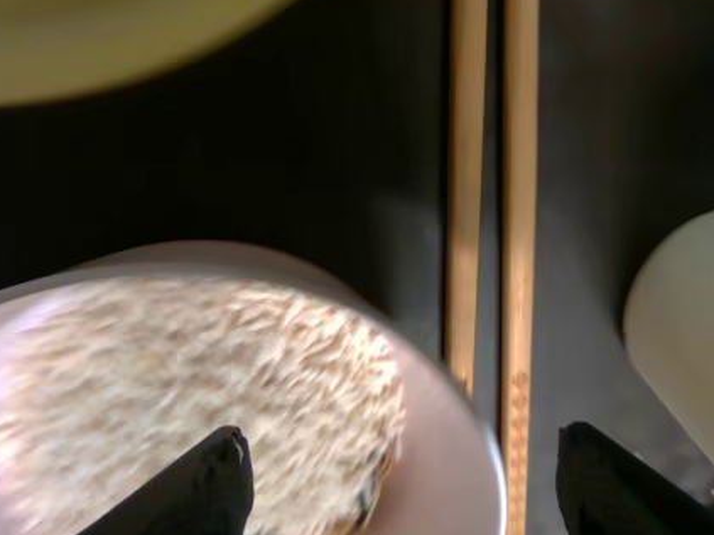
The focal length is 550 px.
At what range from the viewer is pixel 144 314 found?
126mm

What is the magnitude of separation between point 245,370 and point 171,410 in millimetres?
20

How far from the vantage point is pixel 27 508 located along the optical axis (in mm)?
136

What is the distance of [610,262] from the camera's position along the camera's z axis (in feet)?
0.465

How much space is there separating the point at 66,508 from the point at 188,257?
0.234 ft

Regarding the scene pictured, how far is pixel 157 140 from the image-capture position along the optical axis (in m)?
0.115

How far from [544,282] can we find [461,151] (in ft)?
0.142

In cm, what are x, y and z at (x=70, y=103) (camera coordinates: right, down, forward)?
(-5.6, -3.2, 11.0)

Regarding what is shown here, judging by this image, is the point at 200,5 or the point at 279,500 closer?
the point at 200,5

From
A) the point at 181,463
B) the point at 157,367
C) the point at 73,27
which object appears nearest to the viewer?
the point at 181,463

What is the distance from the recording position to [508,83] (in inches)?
4.70

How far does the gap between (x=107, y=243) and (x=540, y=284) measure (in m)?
0.104

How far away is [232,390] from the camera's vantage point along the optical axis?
135mm

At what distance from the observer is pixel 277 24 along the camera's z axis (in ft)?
0.360

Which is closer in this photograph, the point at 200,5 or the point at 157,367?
the point at 200,5

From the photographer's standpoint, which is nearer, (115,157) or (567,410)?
(115,157)

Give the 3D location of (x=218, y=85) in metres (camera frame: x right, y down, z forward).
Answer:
(-0.028, -0.037, 0.112)

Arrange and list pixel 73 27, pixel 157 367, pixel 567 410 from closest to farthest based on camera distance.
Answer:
pixel 73 27 < pixel 157 367 < pixel 567 410

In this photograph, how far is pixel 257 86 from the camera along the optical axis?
11.3 cm

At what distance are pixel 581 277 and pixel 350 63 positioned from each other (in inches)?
3.19

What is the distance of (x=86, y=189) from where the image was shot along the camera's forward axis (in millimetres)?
117

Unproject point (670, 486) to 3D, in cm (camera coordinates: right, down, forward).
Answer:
(4.0, 2.8, 6.6)
